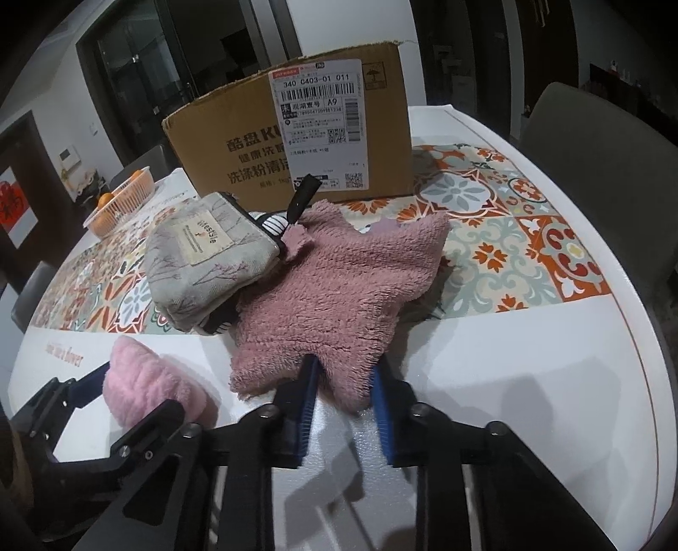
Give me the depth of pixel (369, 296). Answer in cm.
~12.3 centimetres

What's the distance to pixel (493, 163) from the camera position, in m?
~0.267 metres

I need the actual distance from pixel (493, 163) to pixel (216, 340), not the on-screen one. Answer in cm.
~36.5 centimetres

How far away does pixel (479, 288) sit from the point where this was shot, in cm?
~16.1 centimetres

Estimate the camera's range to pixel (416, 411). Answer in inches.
~3.1 inches

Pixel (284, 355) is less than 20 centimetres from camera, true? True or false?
true

